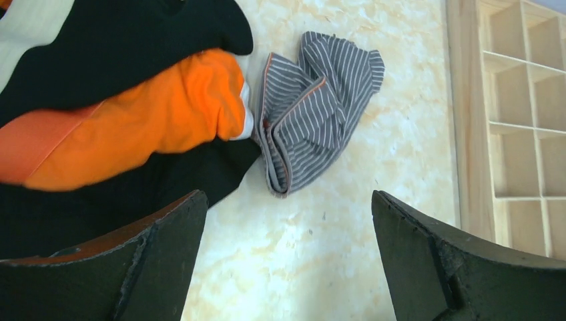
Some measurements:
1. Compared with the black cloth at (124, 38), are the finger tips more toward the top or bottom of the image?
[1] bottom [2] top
[1] bottom
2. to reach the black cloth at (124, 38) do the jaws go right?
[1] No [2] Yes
[1] No
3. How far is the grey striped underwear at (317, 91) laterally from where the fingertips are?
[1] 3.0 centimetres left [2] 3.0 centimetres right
[2] 3.0 centimetres right
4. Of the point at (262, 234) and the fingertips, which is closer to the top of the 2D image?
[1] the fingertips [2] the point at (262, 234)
[1] the fingertips
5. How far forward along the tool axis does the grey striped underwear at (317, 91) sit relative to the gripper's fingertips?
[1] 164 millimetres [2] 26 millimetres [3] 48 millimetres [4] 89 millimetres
[1] 164 millimetres
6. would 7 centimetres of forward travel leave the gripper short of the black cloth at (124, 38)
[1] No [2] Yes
[2] Yes
